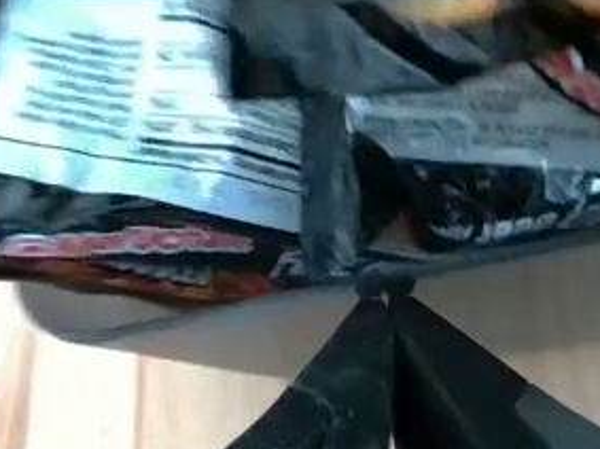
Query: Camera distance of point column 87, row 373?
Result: 9.0 in
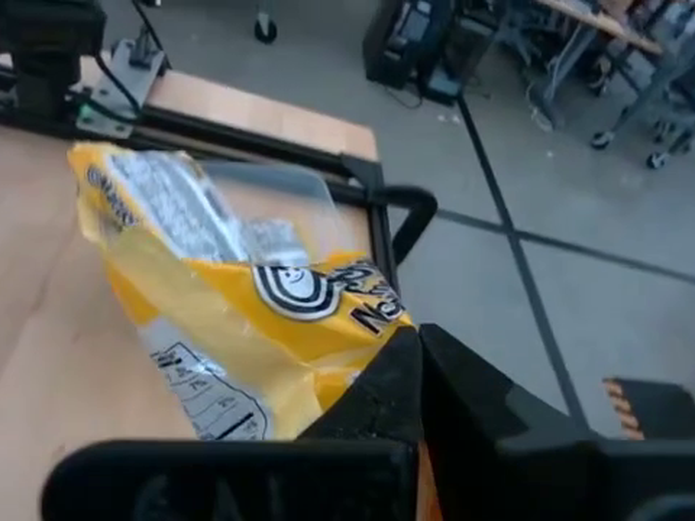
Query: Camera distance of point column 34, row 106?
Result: 18.6 in
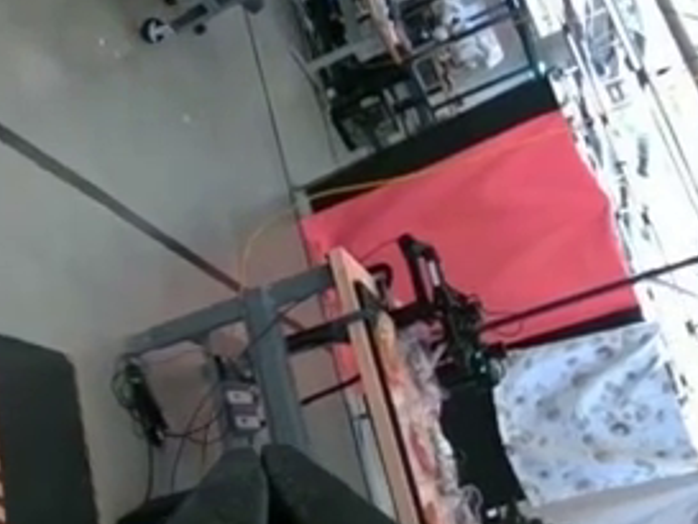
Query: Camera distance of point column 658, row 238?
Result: 171.0 in
